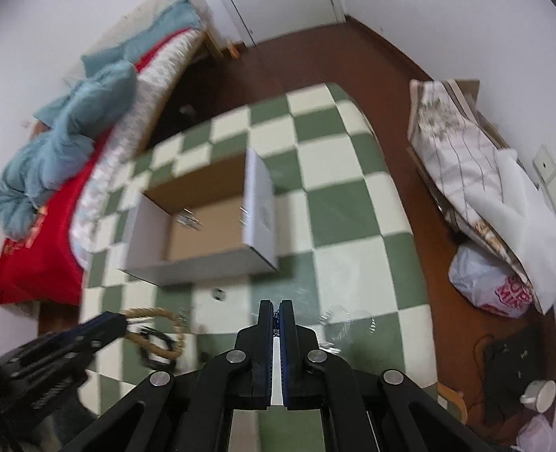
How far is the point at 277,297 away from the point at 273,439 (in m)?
0.16

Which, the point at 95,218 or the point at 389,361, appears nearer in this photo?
the point at 389,361

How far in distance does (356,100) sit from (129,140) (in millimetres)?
961

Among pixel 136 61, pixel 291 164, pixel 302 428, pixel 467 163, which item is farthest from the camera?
pixel 136 61

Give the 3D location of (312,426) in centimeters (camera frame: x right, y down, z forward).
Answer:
(3.4, 19.0, 17.5)

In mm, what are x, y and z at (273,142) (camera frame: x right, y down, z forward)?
(-6, -127, 361)

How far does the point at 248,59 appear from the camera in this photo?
1627 millimetres

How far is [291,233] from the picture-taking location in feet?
0.92

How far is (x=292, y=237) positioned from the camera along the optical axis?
277mm

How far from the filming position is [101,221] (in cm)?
44.9

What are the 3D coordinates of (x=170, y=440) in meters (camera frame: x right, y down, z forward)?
(-0.032, 0.062, 0.045)

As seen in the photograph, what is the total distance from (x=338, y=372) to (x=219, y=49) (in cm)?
243.5

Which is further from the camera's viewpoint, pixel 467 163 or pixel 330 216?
pixel 467 163

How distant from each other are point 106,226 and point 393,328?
0.54 metres

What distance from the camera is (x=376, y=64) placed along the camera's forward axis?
111.6 centimetres

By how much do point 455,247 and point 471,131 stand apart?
0.35 m

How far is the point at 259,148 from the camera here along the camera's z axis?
14.36 inches

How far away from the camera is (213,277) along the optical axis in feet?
0.90

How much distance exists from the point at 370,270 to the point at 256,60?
1.90 m

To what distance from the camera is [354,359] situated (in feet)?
0.64

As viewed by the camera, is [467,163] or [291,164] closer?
[291,164]

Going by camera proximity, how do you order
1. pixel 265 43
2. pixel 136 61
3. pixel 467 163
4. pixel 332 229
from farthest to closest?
pixel 265 43 → pixel 136 61 → pixel 467 163 → pixel 332 229

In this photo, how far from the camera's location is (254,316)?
0.816 ft
